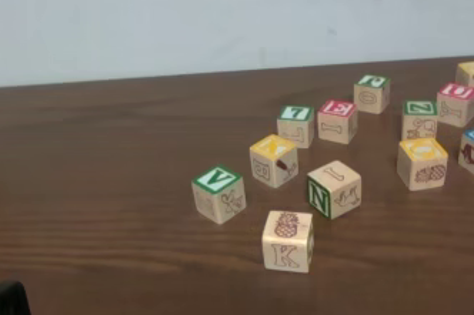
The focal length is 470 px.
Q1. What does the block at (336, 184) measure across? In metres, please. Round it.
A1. Close to 0.04 m.

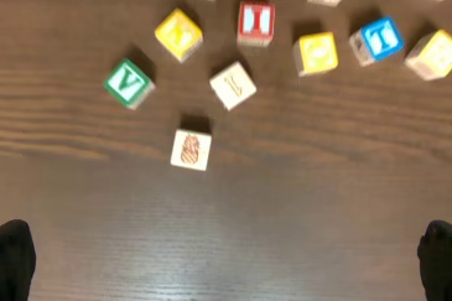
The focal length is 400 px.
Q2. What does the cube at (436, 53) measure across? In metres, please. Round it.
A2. Close to 0.03 m.

